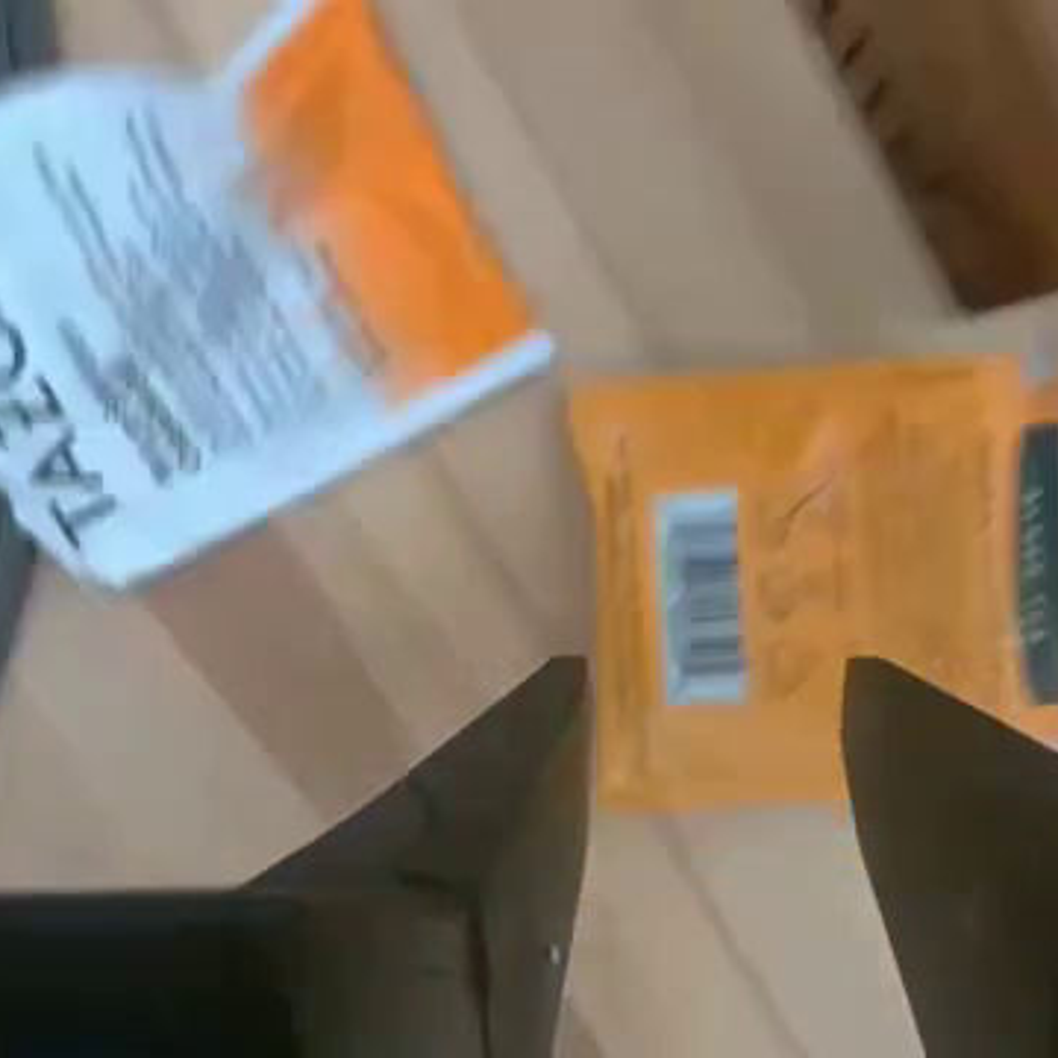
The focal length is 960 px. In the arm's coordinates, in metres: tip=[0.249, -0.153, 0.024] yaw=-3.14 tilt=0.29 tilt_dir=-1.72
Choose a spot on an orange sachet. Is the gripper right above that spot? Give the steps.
Orange sachet: pixel (836, 574)
Spot straight below the gripper: (695, 642)
Offset right in the picture ≈ 0.021 m
Offset up in the picture ≈ 0.010 m
Picture right, in the arm's axes = (cos(yaw), sin(yaw)) = (cos(-3.14), sin(-3.14)) = (-1.000, -0.002)
Picture up, in the arm's axes = (-sin(yaw), cos(yaw)) = (0.002, -1.000)
Move = offset right × picture right + offset up × picture up = 0.021 × (-1.000, -0.002) + 0.010 × (0.002, -1.000) = (-0.021, -0.010) m
Goal = tip + move = (0.249, -0.153) + (-0.021, -0.010) = (0.228, -0.163) m
Length of the move = √((-0.021)² + (-0.010)²) = 0.023 m
Lined up (within 0.02 m)? 0.023 ≥ 0.02, so no
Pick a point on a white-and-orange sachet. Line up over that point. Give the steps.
White-and-orange sachet: pixel (160, 280)
Spot straight below the gripper: (695, 642)
Offset right in the picture ≈ -0.076 m
Offset up in the picture ≈ 0.051 m
Picture right, in the arm's axes = (cos(yaw), sin(yaw)) = (cos(-3.14), sin(-3.14)) = (-1.000, -0.002)
Picture up, in the arm's axes = (-sin(yaw), cos(yaw)) = (0.002, -1.000)
Move = offset right × picture right + offset up × picture up = -0.076 × (-1.000, -0.002) + 0.051 × (0.002, -1.000) = (0.076, -0.051) m
Goal = tip + move = (0.249, -0.153) + (0.076, -0.051) = (0.325, -0.204) m
Length of the move = √(0.076² + (-0.051)²) = 0.092 m
Already lined up (within 0.02 m)? 0.092 ≥ 0.02, so no
